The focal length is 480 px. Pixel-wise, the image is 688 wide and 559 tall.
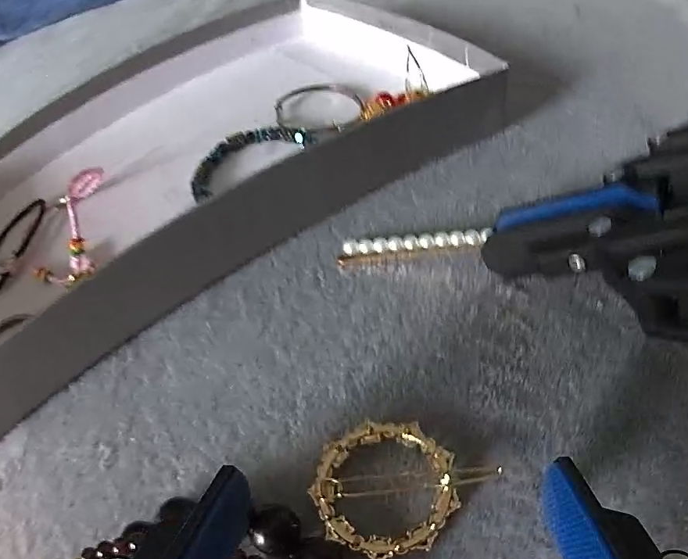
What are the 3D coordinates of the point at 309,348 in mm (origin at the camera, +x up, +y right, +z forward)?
(-22, -11, 156)

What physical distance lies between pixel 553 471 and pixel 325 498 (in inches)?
2.37

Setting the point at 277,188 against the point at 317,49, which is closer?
the point at 277,188

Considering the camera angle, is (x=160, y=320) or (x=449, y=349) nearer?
(x=449, y=349)

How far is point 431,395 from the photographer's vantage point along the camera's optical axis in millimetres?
139

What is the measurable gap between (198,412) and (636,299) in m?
0.130

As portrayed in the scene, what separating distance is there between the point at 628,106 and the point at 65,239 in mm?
321

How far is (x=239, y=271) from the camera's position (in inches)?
7.17

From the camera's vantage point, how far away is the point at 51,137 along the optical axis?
0.261 meters

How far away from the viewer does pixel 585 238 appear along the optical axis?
0.416 ft

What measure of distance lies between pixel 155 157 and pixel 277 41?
13.9 centimetres

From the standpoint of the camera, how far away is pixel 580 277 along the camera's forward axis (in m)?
0.162

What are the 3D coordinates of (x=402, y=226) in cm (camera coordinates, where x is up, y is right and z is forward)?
(2.1, 2.2, 18.7)

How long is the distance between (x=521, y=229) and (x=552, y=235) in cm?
1.2

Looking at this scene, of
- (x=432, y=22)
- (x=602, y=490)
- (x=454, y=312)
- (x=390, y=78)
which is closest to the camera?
(x=602, y=490)

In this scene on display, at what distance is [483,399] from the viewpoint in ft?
0.445

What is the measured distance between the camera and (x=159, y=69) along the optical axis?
283mm

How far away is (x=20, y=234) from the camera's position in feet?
0.736

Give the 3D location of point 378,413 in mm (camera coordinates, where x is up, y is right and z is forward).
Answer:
(-39, 10, 138)

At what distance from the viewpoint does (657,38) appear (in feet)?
1.065

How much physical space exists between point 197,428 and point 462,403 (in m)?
0.083

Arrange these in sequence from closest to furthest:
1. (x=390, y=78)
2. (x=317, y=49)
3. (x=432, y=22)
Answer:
(x=390, y=78) → (x=317, y=49) → (x=432, y=22)
